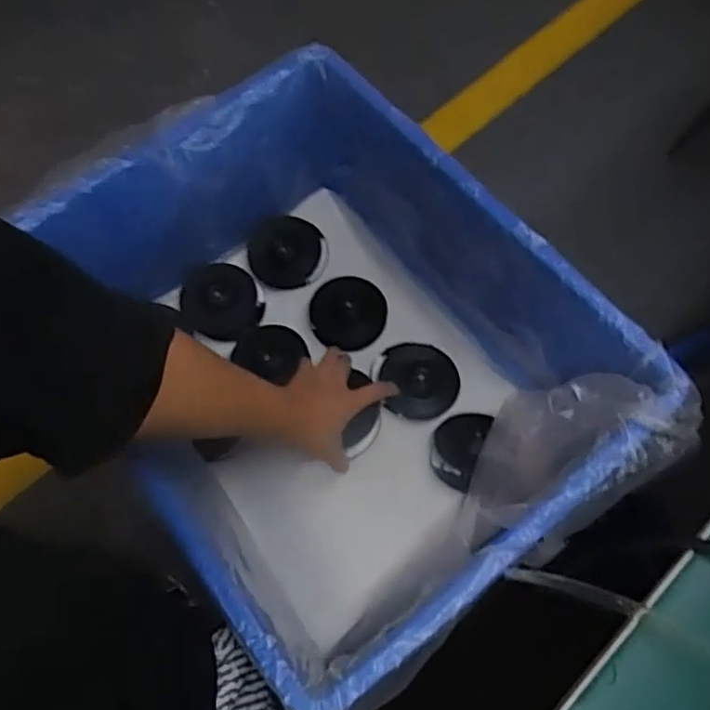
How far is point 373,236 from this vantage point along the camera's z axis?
87.2cm

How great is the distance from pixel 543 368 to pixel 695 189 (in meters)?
0.907

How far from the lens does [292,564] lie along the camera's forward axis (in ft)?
2.206

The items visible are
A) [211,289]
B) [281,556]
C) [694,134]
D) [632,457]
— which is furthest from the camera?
[694,134]

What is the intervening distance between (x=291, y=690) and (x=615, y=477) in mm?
292

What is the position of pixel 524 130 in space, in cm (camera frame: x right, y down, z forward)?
(36.7, -48.5, 140.5)

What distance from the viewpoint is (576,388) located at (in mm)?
594

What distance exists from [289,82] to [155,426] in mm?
428

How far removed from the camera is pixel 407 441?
0.763m

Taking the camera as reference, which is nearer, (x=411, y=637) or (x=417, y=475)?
(x=411, y=637)

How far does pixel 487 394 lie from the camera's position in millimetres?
802

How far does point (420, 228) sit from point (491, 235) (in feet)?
0.460

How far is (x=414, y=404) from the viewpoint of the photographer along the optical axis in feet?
2.553

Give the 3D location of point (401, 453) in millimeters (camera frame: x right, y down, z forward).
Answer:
(54, 113, 756)

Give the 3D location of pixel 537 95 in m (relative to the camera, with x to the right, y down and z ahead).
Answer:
(0.395, -0.562, 1.406)

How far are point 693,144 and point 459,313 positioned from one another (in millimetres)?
846

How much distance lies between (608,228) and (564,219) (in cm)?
9.6

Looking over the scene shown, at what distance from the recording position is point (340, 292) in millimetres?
819

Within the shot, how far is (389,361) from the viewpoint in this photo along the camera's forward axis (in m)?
0.807

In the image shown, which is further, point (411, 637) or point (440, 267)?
point (440, 267)

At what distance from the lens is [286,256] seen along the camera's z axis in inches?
33.32

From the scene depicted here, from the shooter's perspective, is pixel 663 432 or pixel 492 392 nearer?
pixel 663 432

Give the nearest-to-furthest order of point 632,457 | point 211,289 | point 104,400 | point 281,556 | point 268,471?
point 104,400
point 632,457
point 281,556
point 268,471
point 211,289
